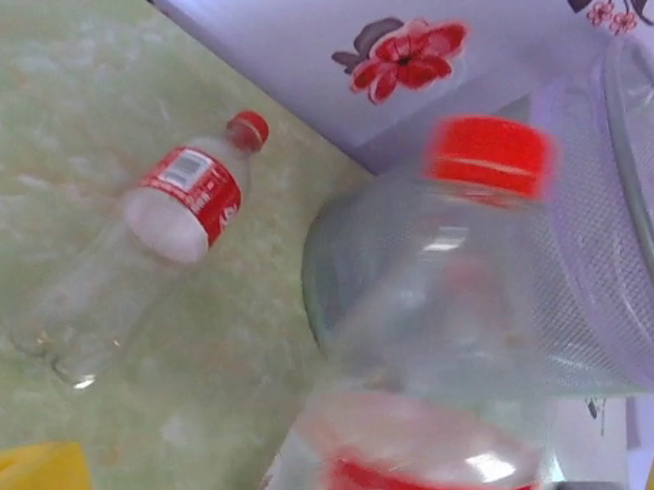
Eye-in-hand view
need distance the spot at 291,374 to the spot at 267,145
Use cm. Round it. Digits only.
20
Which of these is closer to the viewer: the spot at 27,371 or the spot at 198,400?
spot at 27,371
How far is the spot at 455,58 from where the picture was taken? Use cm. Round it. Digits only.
49
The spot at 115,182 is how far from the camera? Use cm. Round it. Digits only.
39
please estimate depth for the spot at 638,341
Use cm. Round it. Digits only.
31
